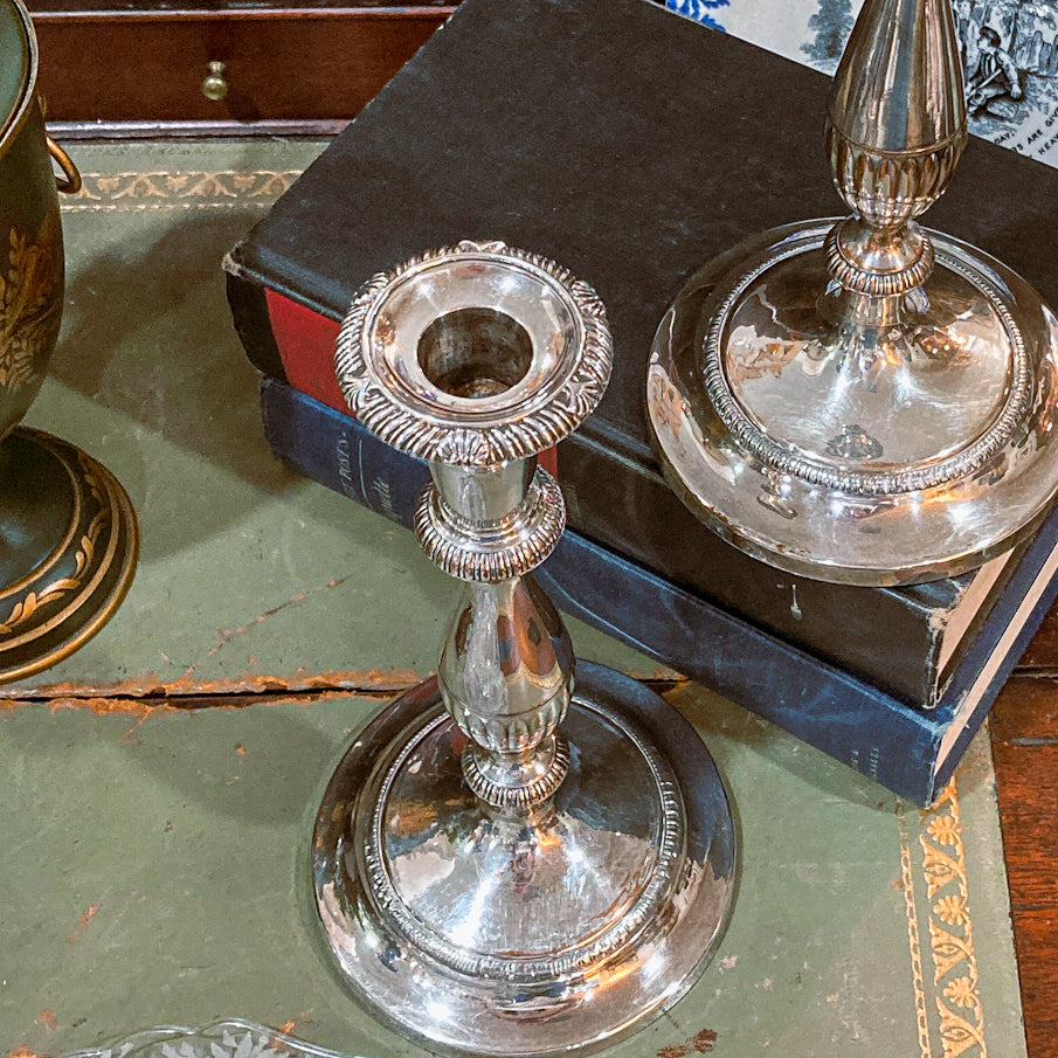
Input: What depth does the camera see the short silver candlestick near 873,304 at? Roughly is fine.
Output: Around 80cm.
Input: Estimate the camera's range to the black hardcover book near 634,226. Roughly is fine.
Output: Around 85cm.
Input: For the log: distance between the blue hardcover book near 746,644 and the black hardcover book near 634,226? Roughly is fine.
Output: Around 13cm.
